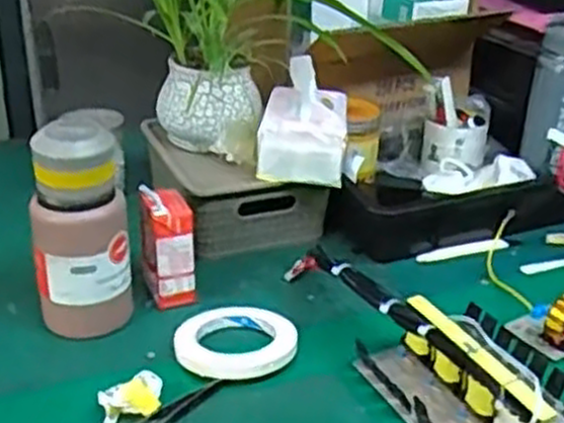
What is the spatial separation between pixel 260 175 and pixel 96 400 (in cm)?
31.7

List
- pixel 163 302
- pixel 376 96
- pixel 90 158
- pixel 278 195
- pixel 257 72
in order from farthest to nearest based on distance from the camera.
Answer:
pixel 376 96
pixel 257 72
pixel 278 195
pixel 163 302
pixel 90 158

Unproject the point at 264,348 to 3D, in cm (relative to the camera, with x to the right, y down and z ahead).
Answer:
(-1.6, 12.6, 74.0)

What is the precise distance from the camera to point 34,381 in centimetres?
71.7

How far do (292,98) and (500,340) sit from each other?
0.365m

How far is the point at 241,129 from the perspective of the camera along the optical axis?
919 mm

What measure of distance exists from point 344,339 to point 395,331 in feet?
0.167

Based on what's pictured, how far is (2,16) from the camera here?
1.180 m

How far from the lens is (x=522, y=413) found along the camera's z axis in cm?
61.5

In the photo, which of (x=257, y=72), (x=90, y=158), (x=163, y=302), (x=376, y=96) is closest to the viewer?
(x=90, y=158)

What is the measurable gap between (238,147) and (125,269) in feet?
0.730

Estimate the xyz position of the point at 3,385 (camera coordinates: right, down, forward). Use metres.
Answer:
(-0.244, 0.152, 0.706)

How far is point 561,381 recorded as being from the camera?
2.239 ft

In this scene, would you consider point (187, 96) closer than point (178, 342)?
No

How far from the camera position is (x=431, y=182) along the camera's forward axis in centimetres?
103.0

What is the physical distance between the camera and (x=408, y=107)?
1140 mm

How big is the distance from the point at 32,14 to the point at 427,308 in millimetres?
1817

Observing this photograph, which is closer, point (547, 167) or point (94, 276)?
point (94, 276)

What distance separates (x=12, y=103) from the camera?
4.018ft

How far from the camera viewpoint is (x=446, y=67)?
1.170m

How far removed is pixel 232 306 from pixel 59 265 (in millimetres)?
175

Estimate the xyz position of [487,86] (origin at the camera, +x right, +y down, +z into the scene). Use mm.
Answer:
(301, -183, 1186)
